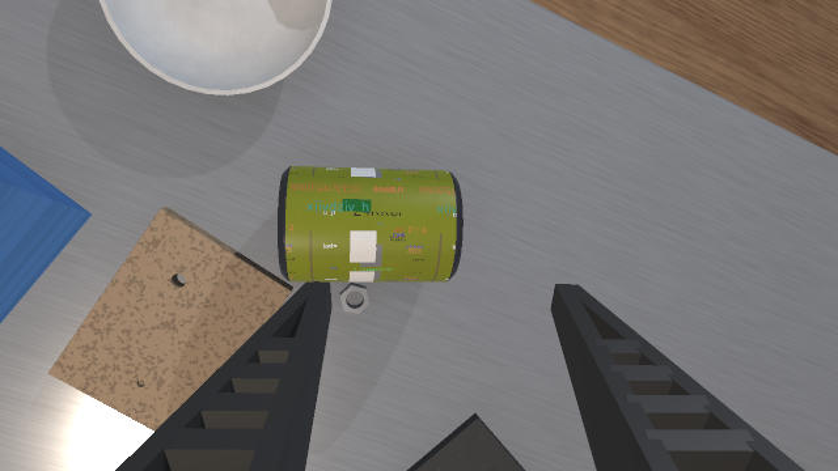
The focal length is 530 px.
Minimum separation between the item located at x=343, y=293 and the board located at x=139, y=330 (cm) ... 3
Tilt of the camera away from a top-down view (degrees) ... 11
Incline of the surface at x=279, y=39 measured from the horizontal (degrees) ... 29
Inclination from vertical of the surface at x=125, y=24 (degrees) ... 38
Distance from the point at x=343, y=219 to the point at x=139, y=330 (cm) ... 17
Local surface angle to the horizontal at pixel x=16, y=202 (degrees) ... 52
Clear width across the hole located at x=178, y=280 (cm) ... 1
